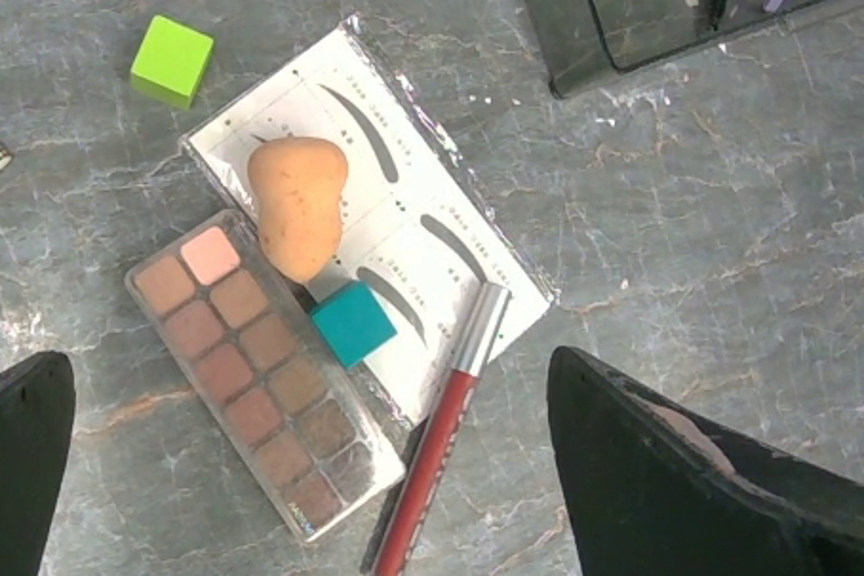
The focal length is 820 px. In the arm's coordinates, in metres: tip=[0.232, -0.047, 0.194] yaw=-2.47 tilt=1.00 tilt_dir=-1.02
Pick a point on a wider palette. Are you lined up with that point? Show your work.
Wider palette: pixel (235, 326)
Going straight down, the gripper lands at: (222, 361)
Offset right in the image: about 0.006 m
Offset up in the image: about 0.014 m
Image right, in the arm's axes = (cos(yaw), sin(yaw)) = (cos(-2.47), sin(-2.47)) = (-0.783, -0.622)
Image up, in the arm's axes = (-sin(yaw), cos(yaw)) = (0.622, -0.783)
Move = offset right * image right + offset up * image up = 0.006 * (-0.783, -0.622) + 0.014 * (0.622, -0.783) = (0.004, -0.015) m
Target = tip + move = (0.232, -0.047) + (0.004, -0.015) = (0.236, -0.062) m
Distance to move = sqrt(0.004^2 + (-0.015)^2) = 0.016 m
Lined up (within 0.02 m)? 0.016 < 0.02, so yes
